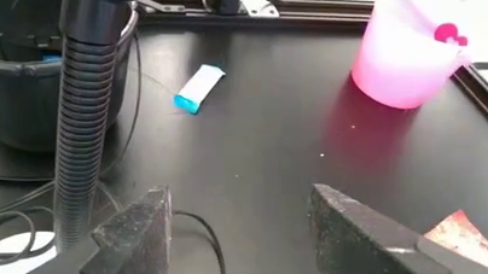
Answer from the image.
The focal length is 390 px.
### If I wanted my jaws lined up with the red packet, how far would I slide sideways, in mm?
Right by 254mm.

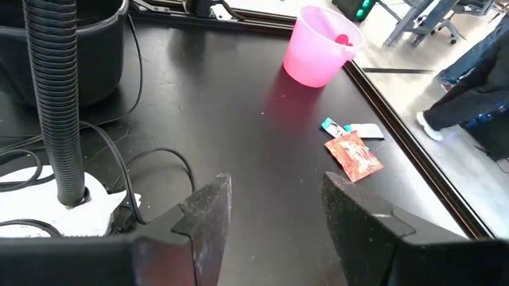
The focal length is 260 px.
### If I wanted my jaws lined up with the pink cup, how far would I slide sideways, in mm?
Right by 111mm.

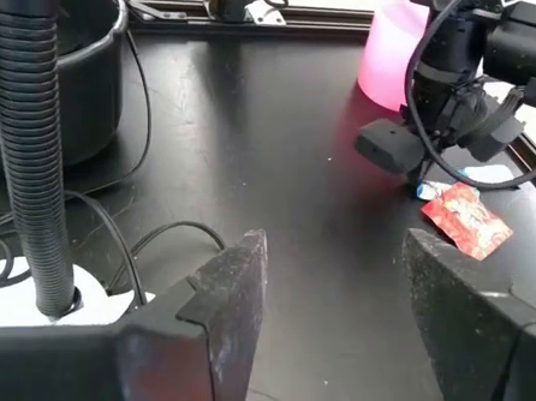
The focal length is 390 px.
### If I wanted my jaws lined up with the red packet, how far would I slide sideways, in mm?
Right by 171mm.

